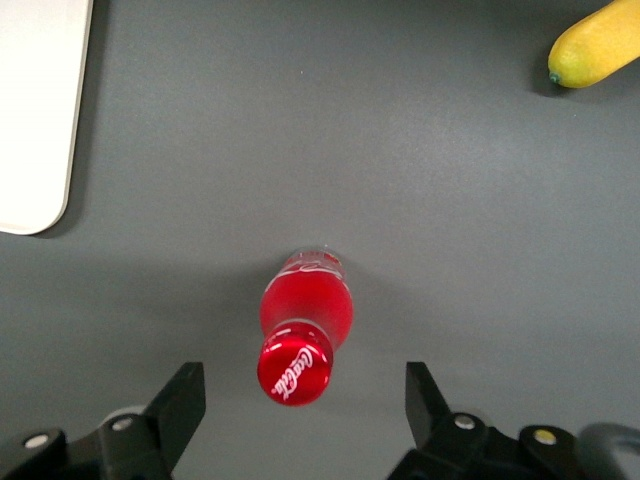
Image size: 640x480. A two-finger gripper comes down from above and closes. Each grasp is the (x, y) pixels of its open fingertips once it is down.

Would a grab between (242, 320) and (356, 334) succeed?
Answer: Yes

